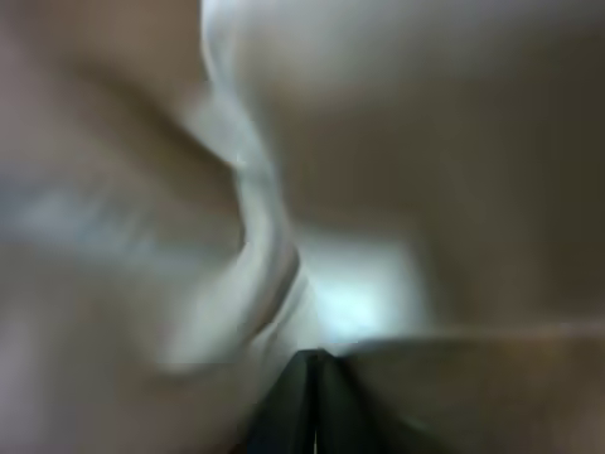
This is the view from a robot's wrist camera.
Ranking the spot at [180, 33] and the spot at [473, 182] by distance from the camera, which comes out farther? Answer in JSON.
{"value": "spot at [180, 33]"}
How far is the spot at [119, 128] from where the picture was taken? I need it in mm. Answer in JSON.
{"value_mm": 134}
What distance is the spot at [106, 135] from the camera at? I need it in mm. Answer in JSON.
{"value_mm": 134}
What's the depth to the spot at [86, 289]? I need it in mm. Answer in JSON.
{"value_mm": 137}
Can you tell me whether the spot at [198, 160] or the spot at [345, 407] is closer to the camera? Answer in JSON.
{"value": "spot at [345, 407]"}
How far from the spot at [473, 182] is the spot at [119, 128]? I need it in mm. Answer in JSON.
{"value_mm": 109}
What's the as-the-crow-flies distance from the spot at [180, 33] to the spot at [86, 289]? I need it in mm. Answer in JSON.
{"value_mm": 88}
